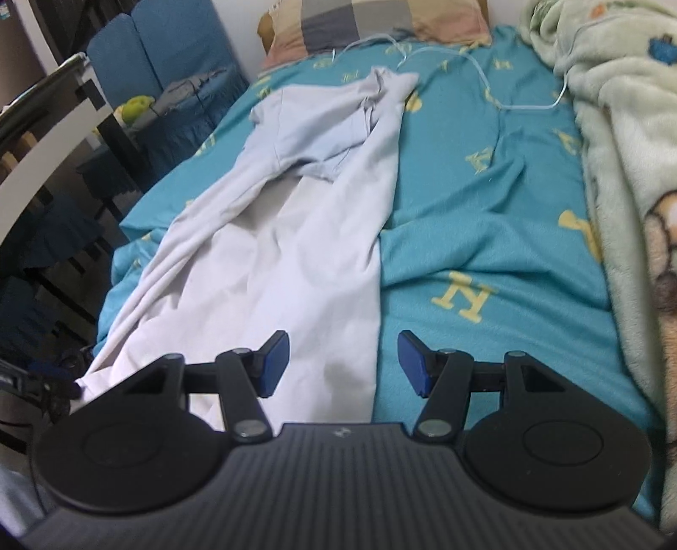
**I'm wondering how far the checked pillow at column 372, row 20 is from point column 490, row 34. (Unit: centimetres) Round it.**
35 centimeters.

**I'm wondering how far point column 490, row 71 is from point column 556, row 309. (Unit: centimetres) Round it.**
55 centimeters.

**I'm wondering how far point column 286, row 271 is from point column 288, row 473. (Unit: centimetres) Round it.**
20 centimeters.

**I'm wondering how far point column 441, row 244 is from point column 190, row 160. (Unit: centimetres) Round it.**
51 centimeters.

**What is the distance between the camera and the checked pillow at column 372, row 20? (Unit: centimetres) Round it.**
70 centimeters.

